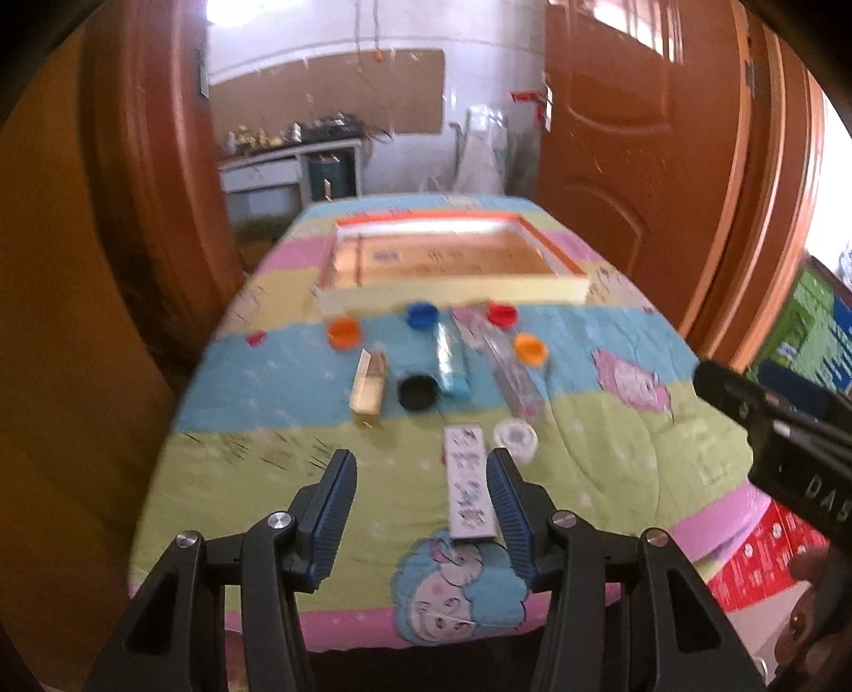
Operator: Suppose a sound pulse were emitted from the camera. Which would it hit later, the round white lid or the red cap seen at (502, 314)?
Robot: the red cap
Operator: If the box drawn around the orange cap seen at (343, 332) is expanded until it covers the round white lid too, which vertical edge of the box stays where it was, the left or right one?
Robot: left
